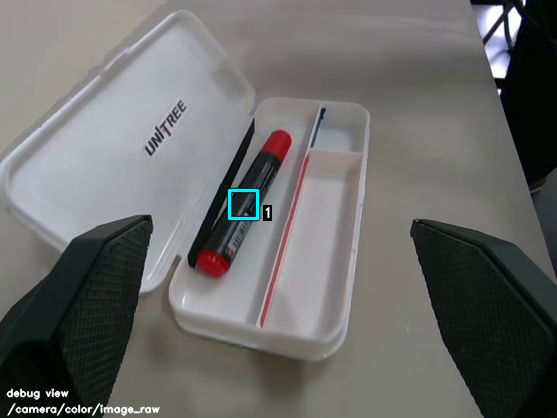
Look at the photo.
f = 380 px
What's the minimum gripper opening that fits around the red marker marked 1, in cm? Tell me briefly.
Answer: That'd be about 1.7cm.
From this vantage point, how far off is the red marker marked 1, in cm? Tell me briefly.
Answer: About 22.3cm.
